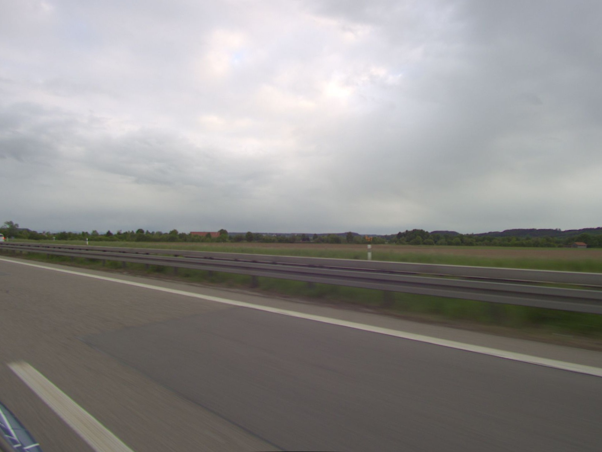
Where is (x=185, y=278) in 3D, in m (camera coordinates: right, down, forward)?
(-3.59, 1.59, 11.68)

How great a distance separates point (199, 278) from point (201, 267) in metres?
0.55

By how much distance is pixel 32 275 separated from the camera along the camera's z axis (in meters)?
13.5

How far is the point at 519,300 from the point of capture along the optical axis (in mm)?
5644

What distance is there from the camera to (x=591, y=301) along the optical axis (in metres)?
5.13

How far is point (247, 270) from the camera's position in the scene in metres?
9.81

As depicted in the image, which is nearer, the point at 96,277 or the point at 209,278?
the point at 209,278

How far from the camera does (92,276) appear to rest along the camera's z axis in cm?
1295

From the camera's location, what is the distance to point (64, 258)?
19797mm

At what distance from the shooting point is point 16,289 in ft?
32.3

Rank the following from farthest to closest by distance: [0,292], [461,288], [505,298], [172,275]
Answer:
[172,275], [0,292], [461,288], [505,298]

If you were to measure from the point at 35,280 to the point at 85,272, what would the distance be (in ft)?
7.83

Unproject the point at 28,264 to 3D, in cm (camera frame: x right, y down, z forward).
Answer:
(-1329, 183, 1820)

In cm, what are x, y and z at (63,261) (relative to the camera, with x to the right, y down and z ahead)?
(-1243, 179, 1960)

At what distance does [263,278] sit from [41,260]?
16235 mm

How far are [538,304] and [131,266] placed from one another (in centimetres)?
1441

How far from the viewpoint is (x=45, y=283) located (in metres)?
11.2

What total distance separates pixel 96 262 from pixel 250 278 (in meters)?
11.1

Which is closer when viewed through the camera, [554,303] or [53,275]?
[554,303]

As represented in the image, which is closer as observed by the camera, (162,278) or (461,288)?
(461,288)

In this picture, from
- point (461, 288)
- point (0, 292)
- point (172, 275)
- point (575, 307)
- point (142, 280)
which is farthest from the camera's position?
point (172, 275)

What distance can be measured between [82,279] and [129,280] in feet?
6.09

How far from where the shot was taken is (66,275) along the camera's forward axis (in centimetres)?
1331
